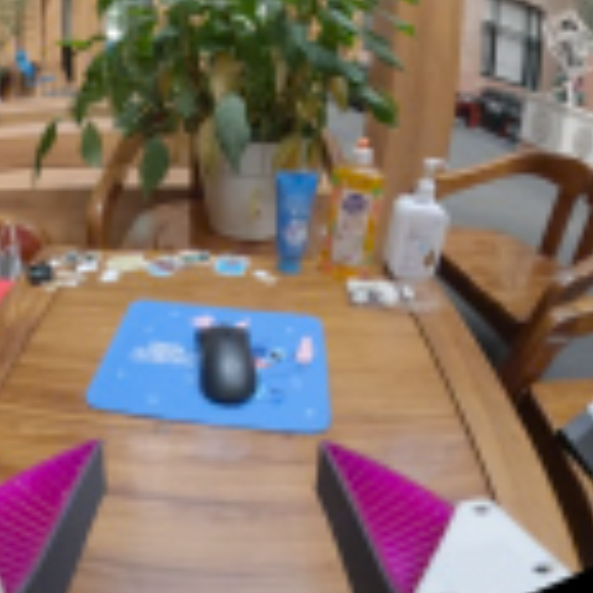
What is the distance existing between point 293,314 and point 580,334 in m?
0.618

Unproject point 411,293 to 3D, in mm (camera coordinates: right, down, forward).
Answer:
(180, -3, 680)

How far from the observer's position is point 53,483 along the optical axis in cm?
11.5

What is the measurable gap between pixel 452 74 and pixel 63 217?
1.657m

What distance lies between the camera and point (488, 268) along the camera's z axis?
1223 millimetres

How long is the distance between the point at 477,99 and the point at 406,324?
6.551 meters

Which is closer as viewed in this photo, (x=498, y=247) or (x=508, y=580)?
(x=508, y=580)

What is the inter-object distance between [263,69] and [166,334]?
0.818 meters

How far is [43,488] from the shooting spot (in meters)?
0.110

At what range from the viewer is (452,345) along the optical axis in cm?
59.4

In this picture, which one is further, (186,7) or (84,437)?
(186,7)

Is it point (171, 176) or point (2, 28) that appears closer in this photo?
point (171, 176)

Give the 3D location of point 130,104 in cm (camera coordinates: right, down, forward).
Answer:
(-39.4, -47.7, 97.8)

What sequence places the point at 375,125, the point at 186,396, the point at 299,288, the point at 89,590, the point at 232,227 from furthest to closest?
the point at 375,125 > the point at 232,227 > the point at 299,288 > the point at 186,396 > the point at 89,590

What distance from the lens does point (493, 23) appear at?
5989mm

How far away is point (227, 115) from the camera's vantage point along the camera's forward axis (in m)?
0.838

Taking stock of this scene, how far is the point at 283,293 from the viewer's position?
0.658m

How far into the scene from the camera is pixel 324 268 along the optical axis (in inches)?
28.22

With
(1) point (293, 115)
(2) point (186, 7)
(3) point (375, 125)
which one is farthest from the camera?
(3) point (375, 125)

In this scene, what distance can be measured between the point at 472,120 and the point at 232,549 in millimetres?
6880

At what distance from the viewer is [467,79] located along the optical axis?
6524mm

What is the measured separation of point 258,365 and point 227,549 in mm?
233

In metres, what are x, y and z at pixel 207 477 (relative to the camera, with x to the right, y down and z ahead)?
(-0.075, 0.163, 0.373)
